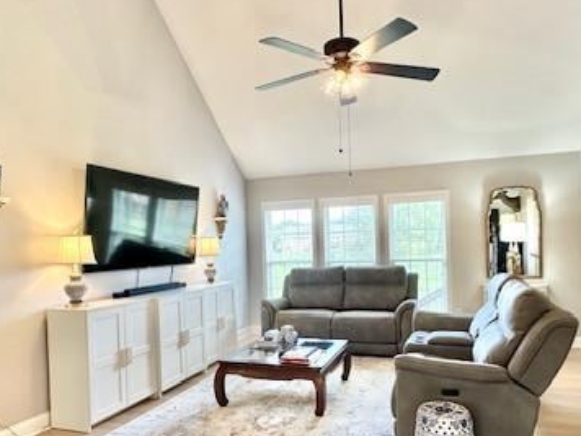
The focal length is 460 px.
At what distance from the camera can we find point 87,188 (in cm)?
408

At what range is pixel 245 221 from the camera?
23.8ft

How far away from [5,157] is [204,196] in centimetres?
275

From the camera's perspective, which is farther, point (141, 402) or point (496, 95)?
point (496, 95)

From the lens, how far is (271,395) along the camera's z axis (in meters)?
4.07

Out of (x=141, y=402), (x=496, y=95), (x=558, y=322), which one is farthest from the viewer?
(x=496, y=95)

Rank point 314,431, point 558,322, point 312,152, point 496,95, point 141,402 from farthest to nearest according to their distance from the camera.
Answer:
point 312,152 → point 496,95 → point 141,402 → point 314,431 → point 558,322

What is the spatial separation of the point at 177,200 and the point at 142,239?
71 cm

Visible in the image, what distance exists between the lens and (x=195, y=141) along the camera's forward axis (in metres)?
5.87

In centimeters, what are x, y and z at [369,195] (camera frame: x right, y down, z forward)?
(116, -31, 669)

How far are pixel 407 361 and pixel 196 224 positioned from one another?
3.61 metres

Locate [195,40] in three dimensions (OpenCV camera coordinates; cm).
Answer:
(-105, -196, 532)

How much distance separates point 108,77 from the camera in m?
4.51

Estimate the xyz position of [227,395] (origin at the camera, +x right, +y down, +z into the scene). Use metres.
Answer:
(-0.57, 1.64, 4.14)

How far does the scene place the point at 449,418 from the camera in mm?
2429

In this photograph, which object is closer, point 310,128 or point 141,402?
point 141,402

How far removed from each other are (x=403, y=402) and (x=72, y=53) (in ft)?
12.6

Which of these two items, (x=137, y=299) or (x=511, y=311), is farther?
(x=137, y=299)

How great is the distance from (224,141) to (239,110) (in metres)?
0.67

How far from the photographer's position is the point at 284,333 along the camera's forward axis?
4107 mm

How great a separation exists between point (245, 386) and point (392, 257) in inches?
121

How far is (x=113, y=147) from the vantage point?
455cm

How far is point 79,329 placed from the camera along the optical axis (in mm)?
3552
